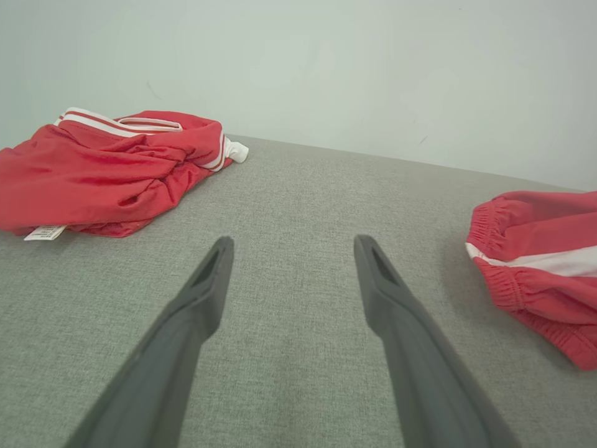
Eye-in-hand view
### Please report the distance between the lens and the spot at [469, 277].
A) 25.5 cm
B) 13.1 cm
A

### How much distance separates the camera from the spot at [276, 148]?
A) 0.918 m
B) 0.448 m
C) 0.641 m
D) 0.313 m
B

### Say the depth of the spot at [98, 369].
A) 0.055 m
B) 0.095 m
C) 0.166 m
C

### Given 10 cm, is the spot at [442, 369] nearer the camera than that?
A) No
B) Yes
B

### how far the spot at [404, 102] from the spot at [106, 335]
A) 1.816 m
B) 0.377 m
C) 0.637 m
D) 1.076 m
C

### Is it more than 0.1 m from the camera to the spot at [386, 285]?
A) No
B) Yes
A

